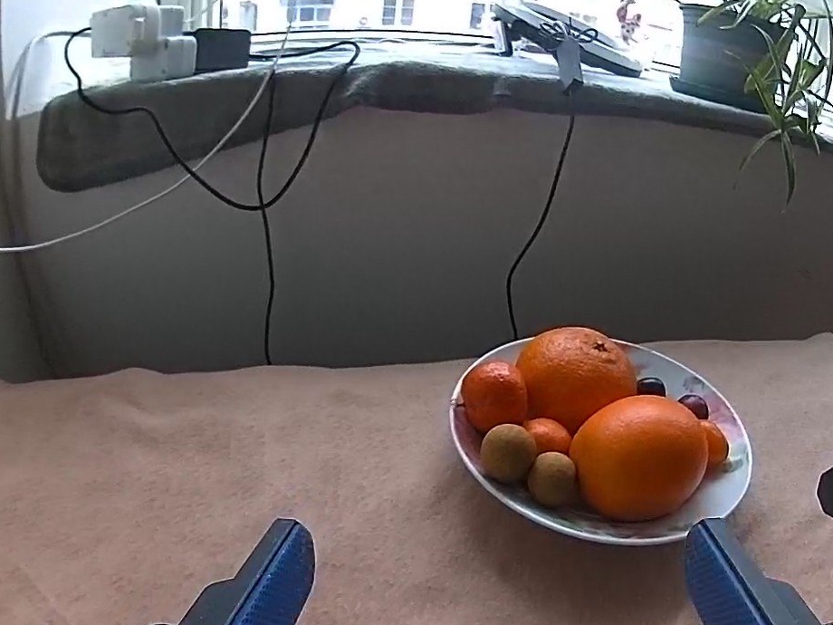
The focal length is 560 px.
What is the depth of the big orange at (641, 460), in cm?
27.5
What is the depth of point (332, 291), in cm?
48.4
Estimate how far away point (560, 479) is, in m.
0.260
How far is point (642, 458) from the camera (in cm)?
25.3
